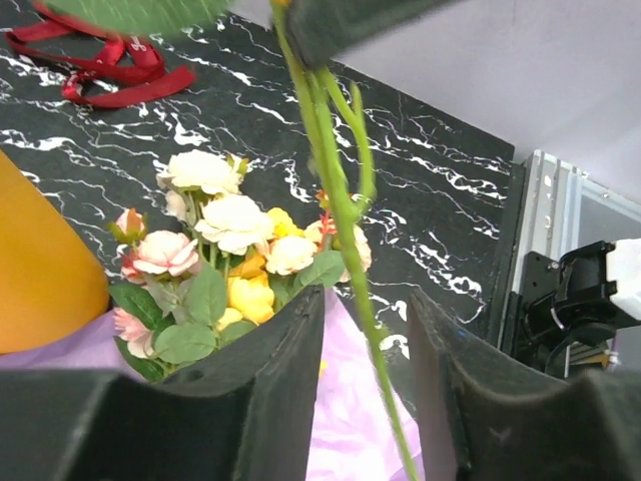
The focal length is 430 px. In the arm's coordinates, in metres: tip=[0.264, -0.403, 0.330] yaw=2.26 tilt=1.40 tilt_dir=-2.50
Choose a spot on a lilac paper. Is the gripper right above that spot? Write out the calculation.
Lilac paper: pixel (352, 443)
Where the gripper would land: (273, 417)
Error right in the image ≈ 0.077 m
Error up in the image ≈ -0.021 m
Image right, in the arm's axes = (cos(yaw), sin(yaw)) = (cos(2.26), sin(2.26)) = (-0.636, 0.772)
Image up, in the arm's axes = (-sin(yaw), cos(yaw)) = (-0.772, -0.636)
Move = error right * image right + error up * image up = 0.077 * (-0.636, 0.772) + (-0.021) * (-0.772, -0.636) = (-0.033, 0.073) m
Target = tip + move = (0.264, -0.403) + (-0.033, 0.073) = (0.231, -0.330) m
Length of the move = sqrt((-0.033)^2 + 0.073^2) = 0.080 m
Lined up (within 0.02 m)? 0.080 >= 0.02, so no
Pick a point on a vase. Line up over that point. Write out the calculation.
Vase: pixel (28, 271)
Where the gripper would land: (273, 417)
Error right in the image ≈ -0.178 m
Error up in the image ≈ 0.062 m
Image right, in the arm's axes = (cos(yaw), sin(yaw)) = (cos(2.26), sin(2.26)) = (-0.636, 0.772)
Image up, in the arm's axes = (-sin(yaw), cos(yaw)) = (-0.772, -0.636)
Move = error right * image right + error up * image up = -0.178 * (-0.636, 0.772) + 0.062 * (-0.772, -0.636) = (0.065, -0.177) m
Target = tip + move = (0.264, -0.403) + (0.065, -0.177) = (0.329, -0.580) m
Length of the move = sqrt(0.065^2 + (-0.177)^2) = 0.189 m
Lined up before the move (within 0.02 m)? 0.189 >= 0.02, so no
